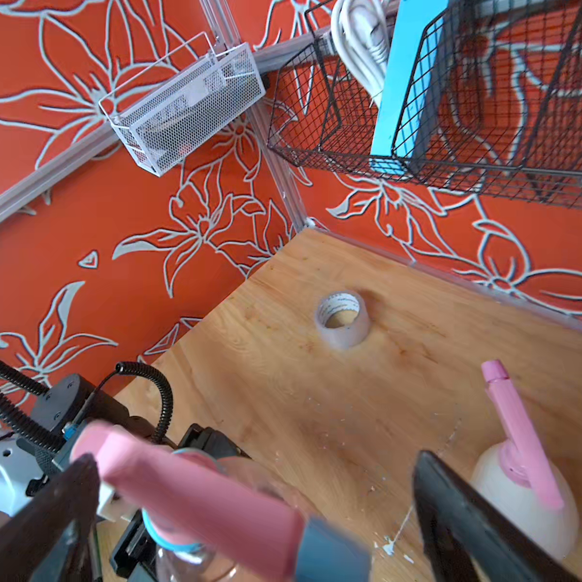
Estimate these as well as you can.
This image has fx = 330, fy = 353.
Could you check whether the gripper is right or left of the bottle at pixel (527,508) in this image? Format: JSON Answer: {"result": "left"}
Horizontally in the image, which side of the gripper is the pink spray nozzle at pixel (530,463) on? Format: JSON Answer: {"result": "right"}
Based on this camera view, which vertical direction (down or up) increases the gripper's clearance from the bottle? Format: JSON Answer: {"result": "up"}
